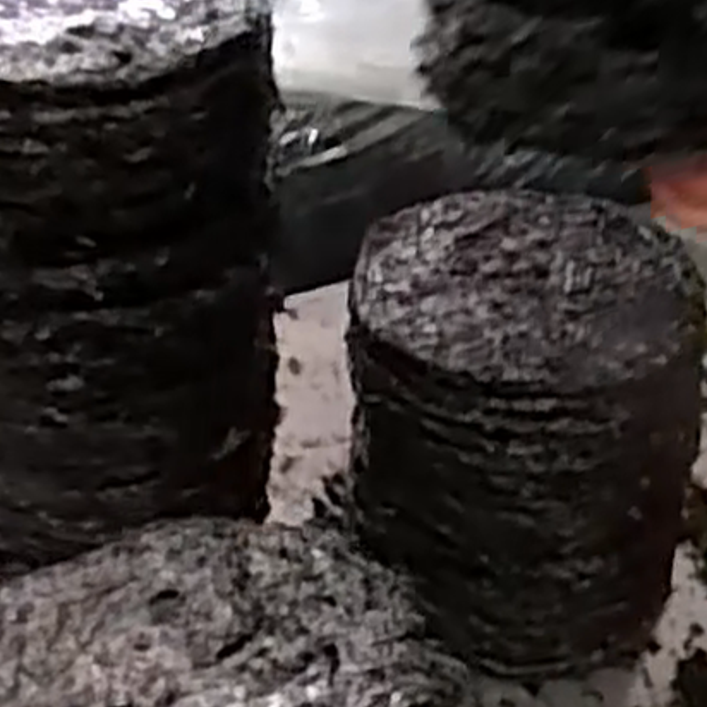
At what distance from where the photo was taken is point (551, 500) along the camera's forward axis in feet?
2.281

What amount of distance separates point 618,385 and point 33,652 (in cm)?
35.6

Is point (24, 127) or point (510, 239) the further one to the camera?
point (510, 239)

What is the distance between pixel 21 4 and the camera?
0.581 metres

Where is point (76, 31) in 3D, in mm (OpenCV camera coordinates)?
(-116, -137, 558)

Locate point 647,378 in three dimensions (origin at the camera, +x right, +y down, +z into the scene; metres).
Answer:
(0.156, 0.013, 0.671)

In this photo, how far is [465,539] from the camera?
716 millimetres

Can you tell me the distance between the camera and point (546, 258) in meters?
0.764

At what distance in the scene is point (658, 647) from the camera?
76.2 centimetres

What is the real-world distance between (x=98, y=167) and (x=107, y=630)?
21.3 cm

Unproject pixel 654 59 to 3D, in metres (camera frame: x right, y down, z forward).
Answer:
(0.132, -0.130, 0.554)

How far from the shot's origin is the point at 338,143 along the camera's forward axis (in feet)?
3.690

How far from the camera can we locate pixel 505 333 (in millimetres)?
695

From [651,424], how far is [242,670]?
1.212 ft

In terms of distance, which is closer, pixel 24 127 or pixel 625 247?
pixel 24 127

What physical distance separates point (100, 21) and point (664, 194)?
0.897 ft

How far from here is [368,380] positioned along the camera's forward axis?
72.7cm

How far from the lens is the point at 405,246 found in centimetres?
77.3

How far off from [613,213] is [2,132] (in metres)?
0.402

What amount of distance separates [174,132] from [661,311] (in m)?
0.306
